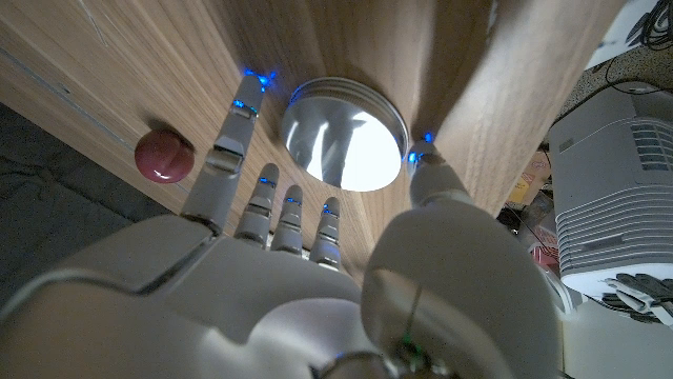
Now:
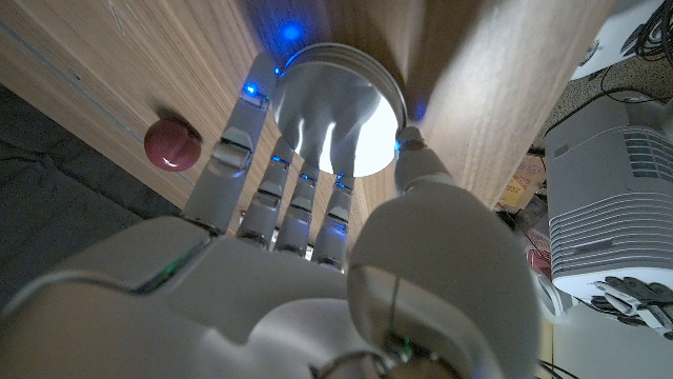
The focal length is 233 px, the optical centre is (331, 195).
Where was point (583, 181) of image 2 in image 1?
[589, 176]
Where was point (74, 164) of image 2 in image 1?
[72, 176]
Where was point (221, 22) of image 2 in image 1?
[202, 30]
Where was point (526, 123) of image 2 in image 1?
[531, 126]
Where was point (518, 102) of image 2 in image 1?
[522, 104]
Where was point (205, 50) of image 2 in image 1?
[189, 59]
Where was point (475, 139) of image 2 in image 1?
[476, 144]
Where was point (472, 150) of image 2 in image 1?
[473, 155]
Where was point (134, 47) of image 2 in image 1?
[118, 59]
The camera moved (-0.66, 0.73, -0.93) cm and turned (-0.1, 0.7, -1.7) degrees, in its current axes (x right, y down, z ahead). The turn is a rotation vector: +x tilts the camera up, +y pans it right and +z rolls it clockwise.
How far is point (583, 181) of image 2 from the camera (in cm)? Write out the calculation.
Same point in image 1: (589, 176)
Lens distortion: small
Corrected for the turn = (589, 176) rotated by (0.1, -0.7, 1.7) degrees = (583, 183)
Disparity in y = 183 - 181 = 2 px, too small to triangulate
Depth by eye ≈ 63.0 cm
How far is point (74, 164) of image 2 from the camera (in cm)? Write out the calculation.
Same point in image 1: (72, 176)
Lens distortion: small
Corrected for the turn = (72, 176) rotated by (0.1, -0.7, 1.7) degrees = (66, 167)
Disparity in x = 66 - 74 = -8 px, too small to triangulate
Depth by eye ≈ 54.8 cm
